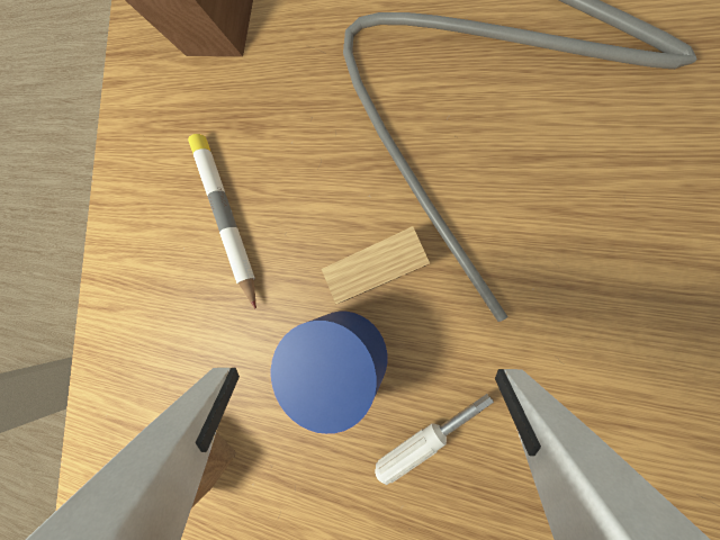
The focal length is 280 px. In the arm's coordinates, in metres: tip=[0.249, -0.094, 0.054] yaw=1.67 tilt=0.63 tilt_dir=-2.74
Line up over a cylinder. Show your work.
Cylinder: pixel (329, 371)
Spot straight below the gripper: (394, 327)
Offset right in the image ≈ -0.030 m
Offset up in the image ≈ -0.017 m
Image right, in the arm's axes = (cos(yaw), sin(yaw)) = (cos(1.67), sin(1.67)) = (-0.099, 0.995)
Image up, in the arm's axes = (-sin(yaw), cos(yaw)) = (-0.995, -0.099)
Move = offset right · image right + offset up · image up = -0.030 · (-0.099, 0.995) + (-0.017) · (-0.995, -0.099) = (0.020, -0.028) m
New position = tip + move = (0.249, -0.094) + (0.020, -0.028) = (0.269, -0.122) m
Distance to move = √(0.020² + (-0.028)²) = 0.034 m
Lined up before the move (within 0.02 m)? 0.034 ≥ 0.02, so no
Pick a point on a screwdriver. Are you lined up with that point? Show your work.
Screwdriver: pixel (424, 443)
Spot straight below the gripper: (394, 327)
Offset right in the image ≈ 0.018 m
Offset up in the image ≈ -0.064 m
Image right, in the arm's axes = (cos(yaw), sin(yaw)) = (cos(1.67), sin(1.67)) = (-0.099, 0.995)
Image up, in the arm's axes = (-sin(yaw), cos(yaw)) = (-0.995, -0.099)
Move = offset right · image right + offset up · image up = 0.018 · (-0.099, 0.995) + (-0.064) · (-0.995, -0.099) = (0.062, 0.024) m
New position = tip + move = (0.249, -0.094) + (0.062, 0.024) = (0.311, -0.070) m
Distance to move = √(0.062² + 0.024²) = 0.066 m
Lined up (within 0.02 m)? 0.066 ≥ 0.02, so no
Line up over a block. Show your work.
Block: pixel (376, 266)
Spot straight below the gripper: (394, 327)
Offset right in the image ≈ -0.009 m
Offset up in the image ≈ 0.039 m
Image right, in the arm's axes = (cos(yaw), sin(yaw)) = (cos(1.67), sin(1.67)) = (-0.099, 0.995)
Image up, in the arm's axes = (-sin(yaw), cos(yaw)) = (-0.995, -0.099)
Move = offset right · image right + offset up · image up = -0.009 · (-0.099, 0.995) + 0.039 · (-0.995, -0.099) = (-0.038, -0.013) m
New position = tip + move = (0.249, -0.094) + (-0.038, -0.013) = (0.211, -0.107) m
Distance to move = √((-0.038)² + (-0.013)²) = 0.040 m
Lined up before the move (within 0.02 m)? 0.040 ≥ 0.02, so no
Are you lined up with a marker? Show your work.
Marker: pixel (223, 215)
Spot straight below the gripper: (394, 327)
Offset right in the image ≈ -0.120 m
Offset up in the image ≈ 0.076 m
Image right, in the arm's axes = (cos(yaw), sin(yaw)) = (cos(1.67), sin(1.67)) = (-0.099, 0.995)
Image up, in the arm's axes = (-sin(yaw), cos(yaw)) = (-0.995, -0.099)
Move = offset right · image right + offset up · image up = -0.120 · (-0.099, 0.995) + 0.076 · (-0.995, -0.099) = (-0.064, -0.127) m
New position = tip + move = (0.249, -0.094) + (-0.064, -0.127) = (0.185, -0.221) m
Distance to move = √((-0.064)² + (-0.127)²) = 0.142 m
Lined up (within 0.02 m)? 0.142 ≥ 0.02, so no
